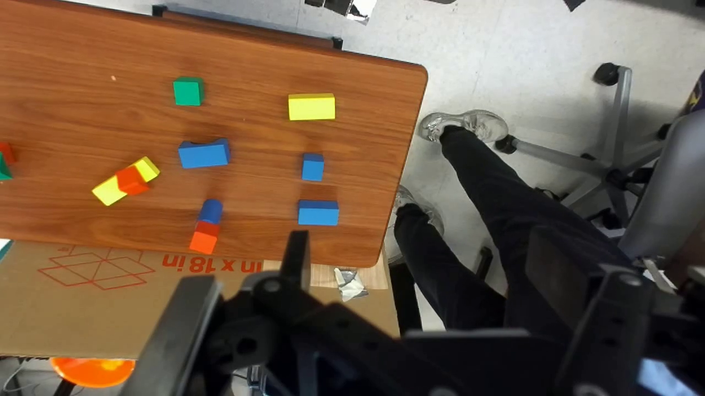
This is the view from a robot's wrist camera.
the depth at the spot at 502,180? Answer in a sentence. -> Measured from the camera, the spot at 502,180 is 0.879 meters away.
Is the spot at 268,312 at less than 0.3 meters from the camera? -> Yep
